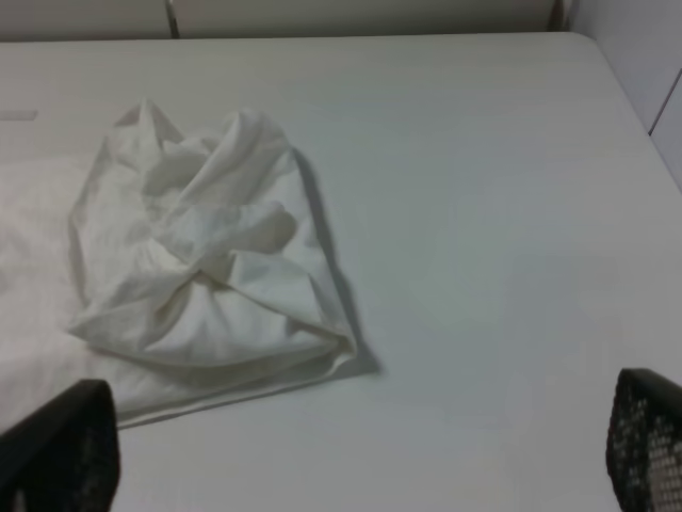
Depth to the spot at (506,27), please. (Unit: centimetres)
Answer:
70.5 cm.
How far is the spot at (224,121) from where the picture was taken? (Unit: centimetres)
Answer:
52.6 cm.
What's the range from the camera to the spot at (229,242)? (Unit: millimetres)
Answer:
416 mm.
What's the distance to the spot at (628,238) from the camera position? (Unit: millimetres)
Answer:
499 mm.
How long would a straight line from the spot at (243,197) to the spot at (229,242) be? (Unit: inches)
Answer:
2.9 in.
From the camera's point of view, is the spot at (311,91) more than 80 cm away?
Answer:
No.
